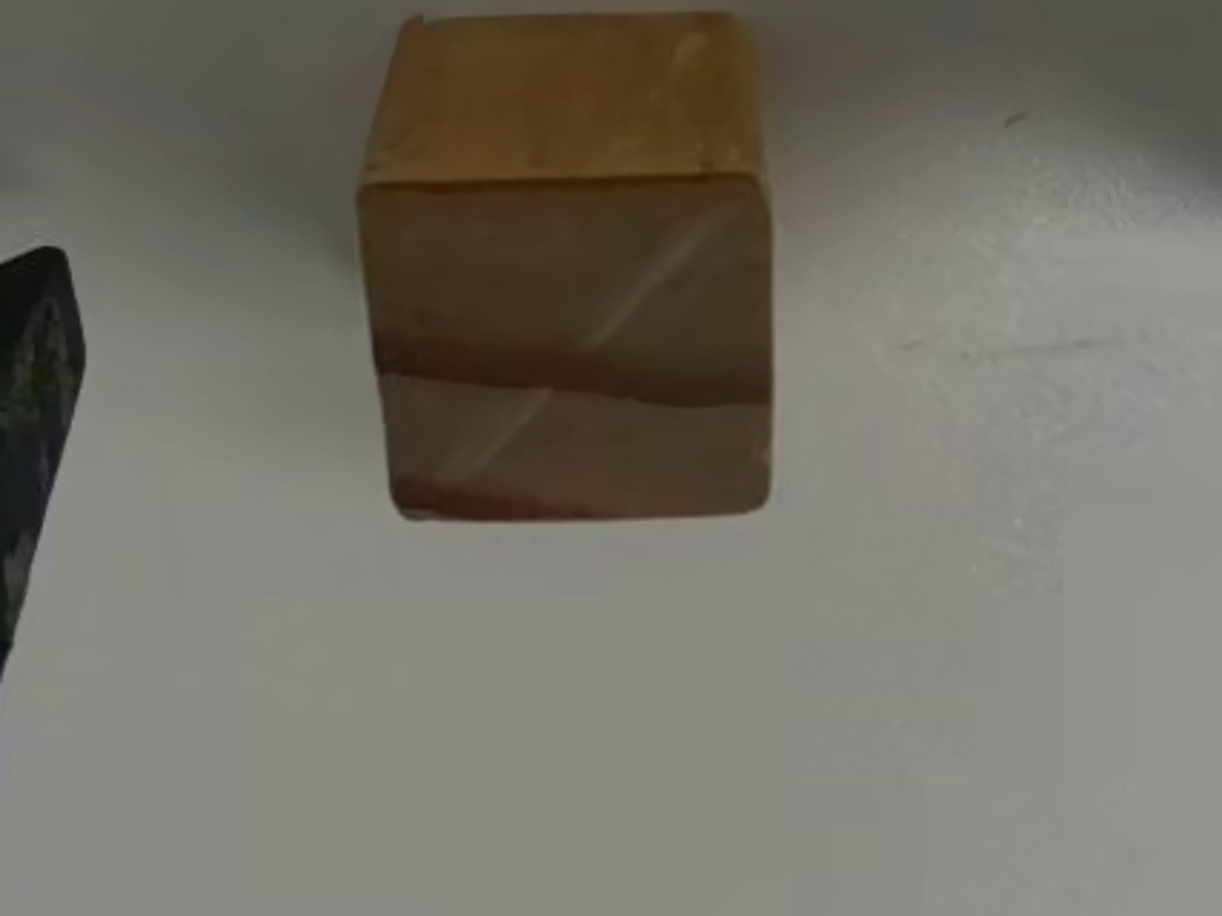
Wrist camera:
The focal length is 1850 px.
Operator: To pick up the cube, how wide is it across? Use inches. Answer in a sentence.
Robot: To grasp the cube, the gripper must open about 1.0 in.
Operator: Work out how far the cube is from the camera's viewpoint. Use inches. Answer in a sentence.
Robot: Relative to the camera, the cube sits at a depth of 4.4 in.
